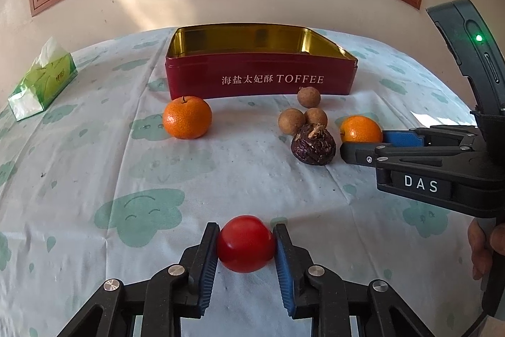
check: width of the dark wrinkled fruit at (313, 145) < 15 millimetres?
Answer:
Nope
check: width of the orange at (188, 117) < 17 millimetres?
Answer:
Nope
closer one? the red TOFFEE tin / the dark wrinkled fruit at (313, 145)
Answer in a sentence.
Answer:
In this photo, of the red TOFFEE tin and the dark wrinkled fruit at (313, 145), the one closer to the camera is the dark wrinkled fruit.
